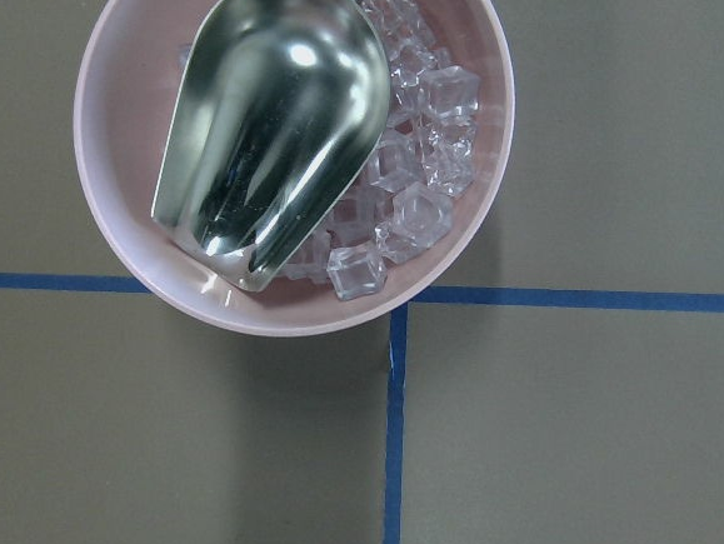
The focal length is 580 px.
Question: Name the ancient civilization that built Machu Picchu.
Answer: The Inca

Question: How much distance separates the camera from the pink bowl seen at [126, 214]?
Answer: 11.2 inches

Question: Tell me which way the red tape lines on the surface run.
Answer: The tape lines are blue, not red, with one running across the photo and another running down from it.

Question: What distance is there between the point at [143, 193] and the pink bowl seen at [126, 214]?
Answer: 0.8 inches

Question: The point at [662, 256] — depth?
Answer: 12.7 inches

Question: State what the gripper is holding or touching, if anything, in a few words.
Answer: No gripper contact is visible

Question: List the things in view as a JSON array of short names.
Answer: ["pink bowl", "metal scoop", "clear ice-like cubes", "blue tape", "grey surface"]

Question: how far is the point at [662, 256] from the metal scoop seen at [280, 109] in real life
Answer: 8.8 inches

